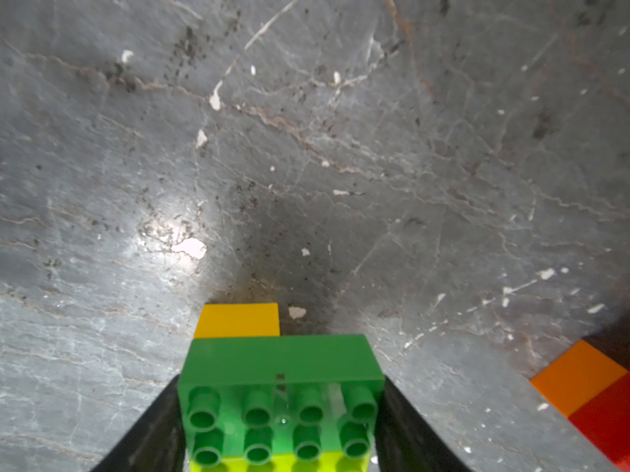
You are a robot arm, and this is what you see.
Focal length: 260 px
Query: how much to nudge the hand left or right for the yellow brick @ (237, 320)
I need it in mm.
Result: Left 19 mm.
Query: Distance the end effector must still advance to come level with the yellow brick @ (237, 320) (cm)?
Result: 1.5 cm.
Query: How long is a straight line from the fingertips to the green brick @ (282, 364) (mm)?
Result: 8 mm.
